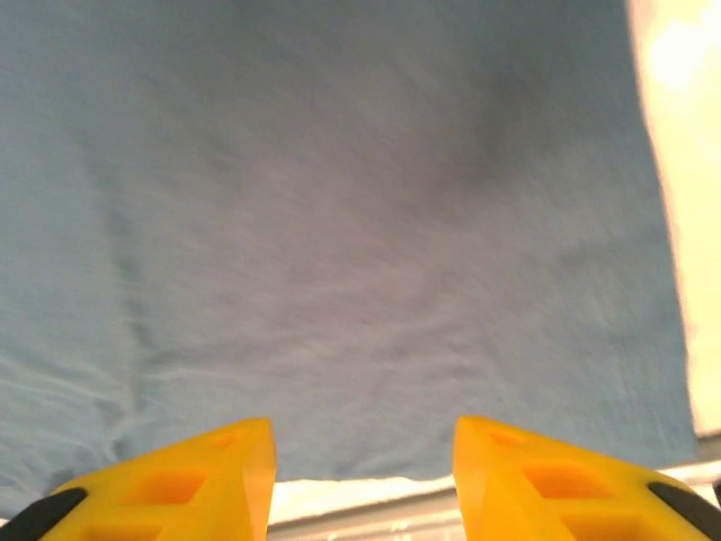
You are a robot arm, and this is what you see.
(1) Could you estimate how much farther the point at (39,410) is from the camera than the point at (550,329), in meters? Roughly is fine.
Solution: 0.13 m.
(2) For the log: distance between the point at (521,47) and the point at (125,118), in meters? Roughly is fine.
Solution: 0.10 m.
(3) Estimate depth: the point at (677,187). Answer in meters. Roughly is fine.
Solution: 0.10 m.
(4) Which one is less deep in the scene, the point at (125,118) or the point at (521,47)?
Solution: The point at (521,47).
